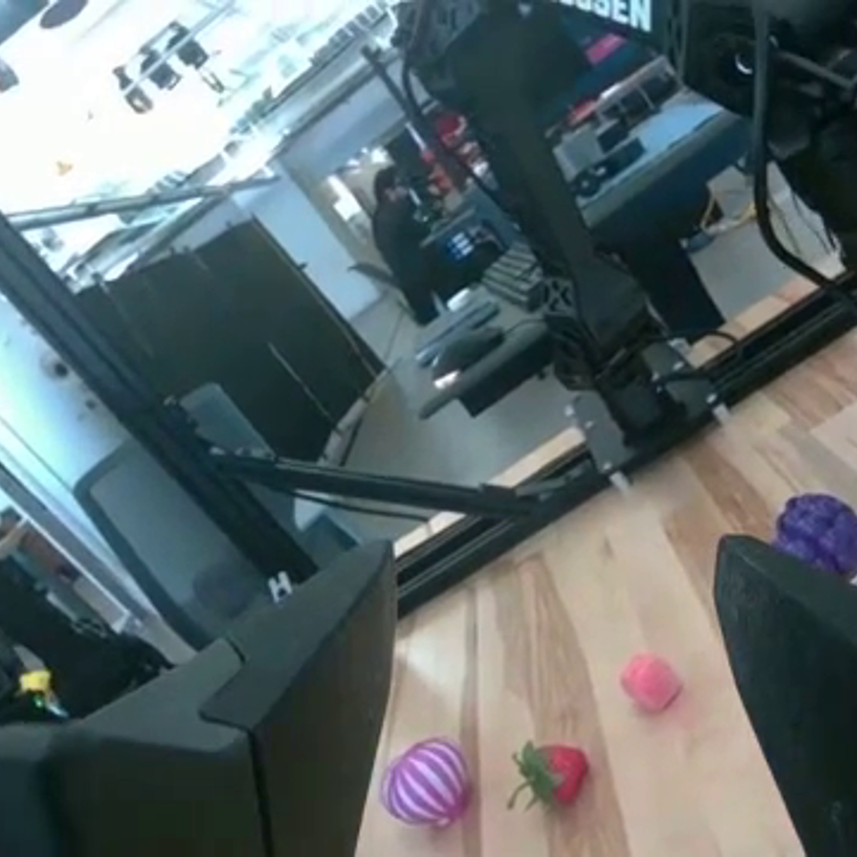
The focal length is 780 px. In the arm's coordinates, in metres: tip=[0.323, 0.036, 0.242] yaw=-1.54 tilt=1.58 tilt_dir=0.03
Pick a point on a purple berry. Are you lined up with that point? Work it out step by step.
Purple berry: pixel (822, 532)
Where the gripper would land if it went straight down: below the picture
Gap right in the picture ~ 0.071 m
Gap up in the picture ~ 0.289 m
Picture right, in the arm's axes = (cos(yaw), sin(yaw)) = (cos(-1.54), sin(-1.54)) = (0.031, -1.000)
Picture up, in the arm's axes = (-sin(yaw), cos(yaw)) = (1.000, 0.031)
Move = gap right * picture right + gap up * picture up = 0.071 * (0.031, -1.000) + 0.289 * (1.000, 0.031) = (0.291, -0.062) m
Target = tip + move = (0.323, 0.036) + (0.291, -0.062) = (0.614, -0.026) m
Length of the move = sqrt(0.291**2 + (-0.062)**2) = 0.298 m
Lined up (within 0.02 m)? 0.298 >= 0.02, so no
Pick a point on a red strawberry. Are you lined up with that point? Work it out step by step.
Red strawberry: pixel (553, 765)
Where the gripper would land if it went straight down: below the picture
Gap right in the picture ~ -0.121 m
Gap up in the picture ~ 0.246 m
Picture right, in the arm's axes = (cos(yaw), sin(yaw)) = (cos(-1.54), sin(-1.54)) = (0.031, -1.000)
Picture up, in the arm's axes = (-sin(yaw), cos(yaw)) = (1.000, 0.031)
Move = gap right * picture right + gap up * picture up = -0.121 * (0.031, -1.000) + 0.246 * (1.000, 0.031) = (0.242, 0.129) m
Target = tip + move = (0.323, 0.036) + (0.242, 0.129) = (0.565, 0.165) m
Length of the move = sqrt(0.242**2 + 0.129**2) = 0.274 m
Lined up (within 0.02 m)? 0.274 >= 0.02, so no
